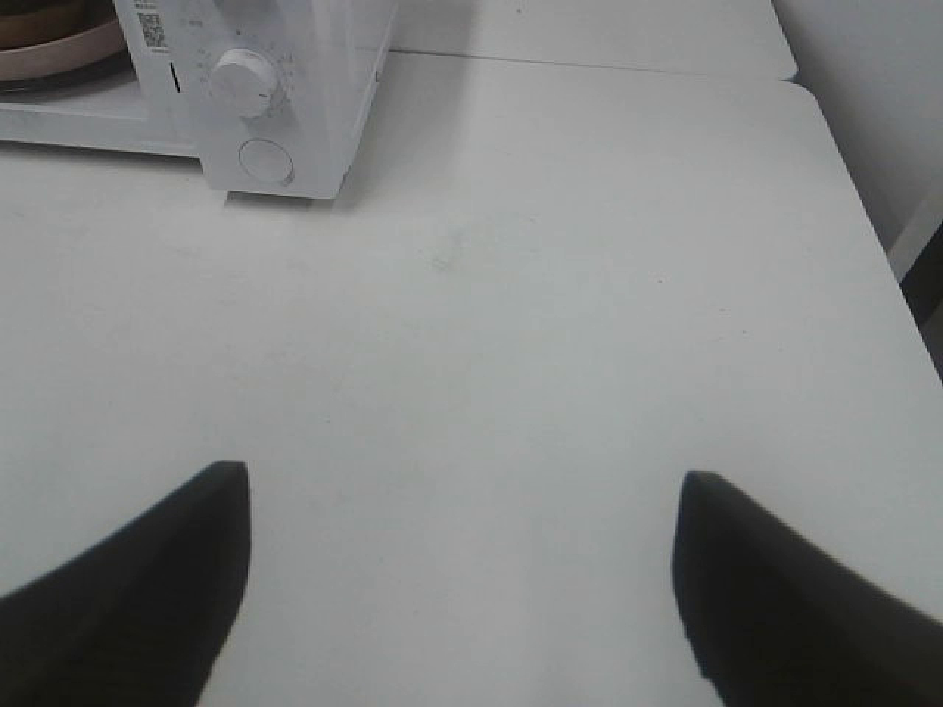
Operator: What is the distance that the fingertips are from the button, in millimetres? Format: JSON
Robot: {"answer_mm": 430}
